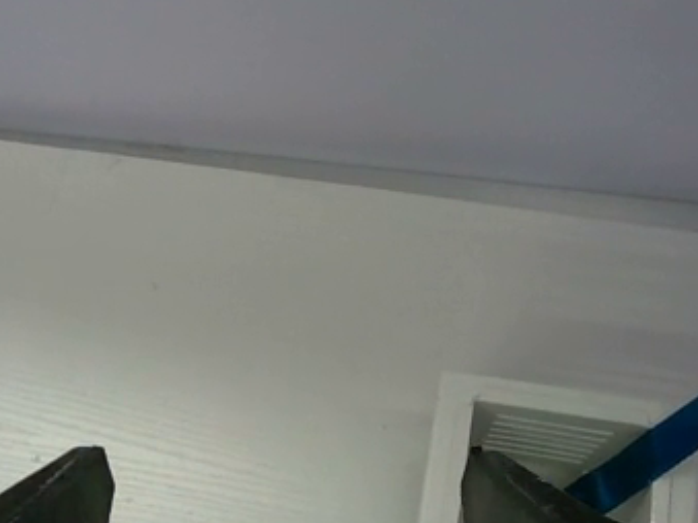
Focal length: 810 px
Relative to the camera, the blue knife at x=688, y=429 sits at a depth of 31.1cm.
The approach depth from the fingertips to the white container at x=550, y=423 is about 12.6cm.
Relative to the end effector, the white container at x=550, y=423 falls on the right.
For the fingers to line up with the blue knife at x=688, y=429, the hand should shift 15.6cm to the right.
